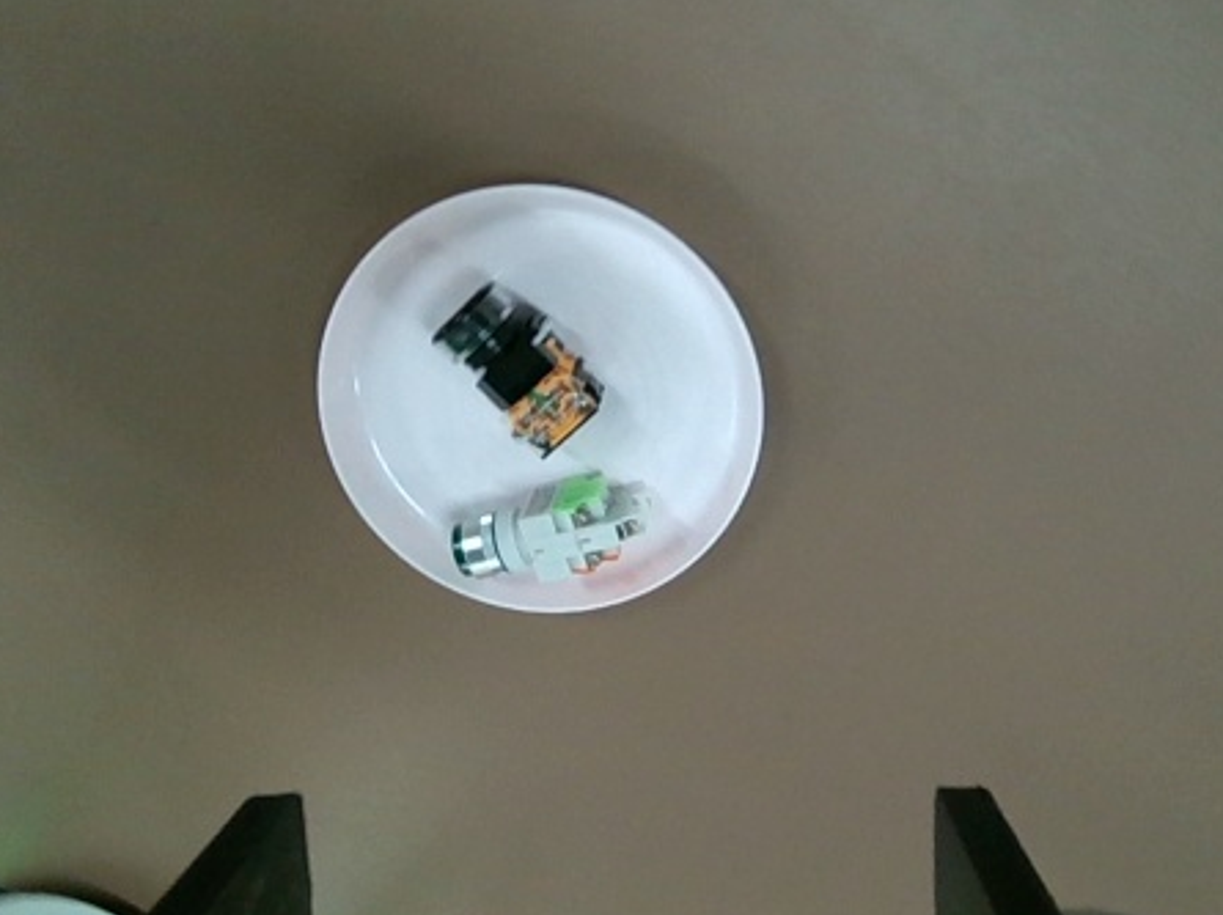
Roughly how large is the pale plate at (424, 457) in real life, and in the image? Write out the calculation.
Physical size ≈ 18.1 cm
Edge pixels: (382, 241), (697, 555)
Size in pixels = √((697 - 382)² + (555 - 241)²) = 445 px
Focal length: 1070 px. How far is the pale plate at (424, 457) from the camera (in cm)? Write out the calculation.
Distance from the camera = focal length × physical size / size in pixels = 1070 × 18.1 / 445 = 43.5 cm
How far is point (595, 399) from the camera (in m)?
0.42
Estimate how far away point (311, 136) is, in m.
0.42
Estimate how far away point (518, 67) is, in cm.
40.7
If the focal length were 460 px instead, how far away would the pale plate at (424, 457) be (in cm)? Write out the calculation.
Distance from the camera = focal length × physical size / size in pixels = 460 × 18.1 / 445 = 18.7 cm
